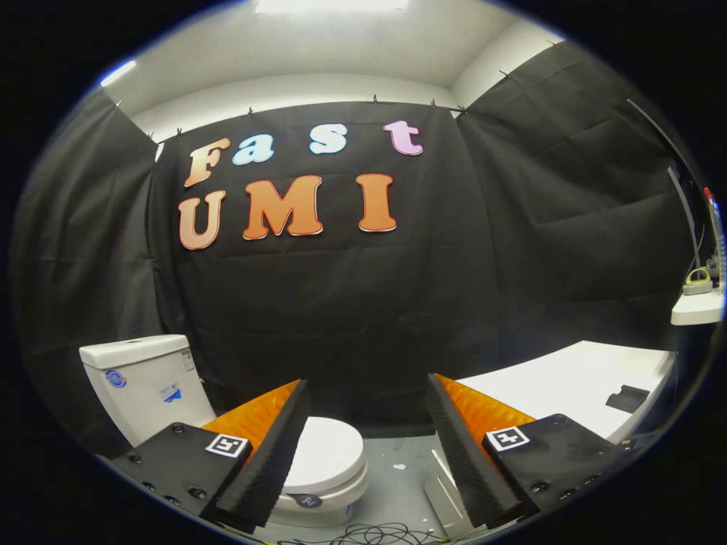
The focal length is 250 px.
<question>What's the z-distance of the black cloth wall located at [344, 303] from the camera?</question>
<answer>1.153 meters</answer>
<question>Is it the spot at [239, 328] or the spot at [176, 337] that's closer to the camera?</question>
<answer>the spot at [176, 337]</answer>
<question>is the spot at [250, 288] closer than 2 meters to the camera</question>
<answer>yep</answer>
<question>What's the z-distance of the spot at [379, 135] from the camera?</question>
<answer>1.221 meters</answer>
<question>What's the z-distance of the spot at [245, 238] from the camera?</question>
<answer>1.168 meters</answer>
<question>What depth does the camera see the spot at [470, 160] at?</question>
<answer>1.174 meters</answer>
